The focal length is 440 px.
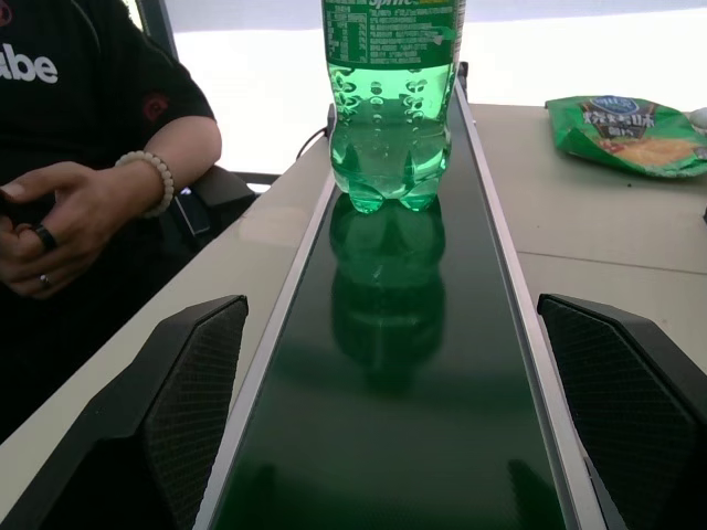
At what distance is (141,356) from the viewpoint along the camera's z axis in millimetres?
69

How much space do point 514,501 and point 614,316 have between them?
0.054 m

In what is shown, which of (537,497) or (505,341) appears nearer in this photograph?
(537,497)

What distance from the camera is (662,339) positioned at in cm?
7.1

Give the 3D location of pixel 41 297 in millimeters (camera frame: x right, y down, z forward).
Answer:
(-302, 29, 418)

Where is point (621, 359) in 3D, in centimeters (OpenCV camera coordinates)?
(4.5, 1.5, 7.2)

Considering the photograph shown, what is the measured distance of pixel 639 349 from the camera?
0.069 meters

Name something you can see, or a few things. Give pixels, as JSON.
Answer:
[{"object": "bottle", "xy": [388, 120]}]

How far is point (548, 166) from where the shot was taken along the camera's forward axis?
0.433 m

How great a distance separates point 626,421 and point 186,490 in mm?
71

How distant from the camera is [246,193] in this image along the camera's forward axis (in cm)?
61.3

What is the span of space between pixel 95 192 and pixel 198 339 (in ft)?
1.427

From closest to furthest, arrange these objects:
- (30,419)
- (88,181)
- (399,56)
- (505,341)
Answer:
(505,341) < (399,56) < (30,419) < (88,181)

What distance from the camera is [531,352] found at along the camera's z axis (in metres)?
0.136

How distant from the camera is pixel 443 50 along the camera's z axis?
0.181m

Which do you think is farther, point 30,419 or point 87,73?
point 87,73

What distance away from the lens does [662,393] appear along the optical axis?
62 millimetres

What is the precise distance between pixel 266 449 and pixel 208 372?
0.158ft
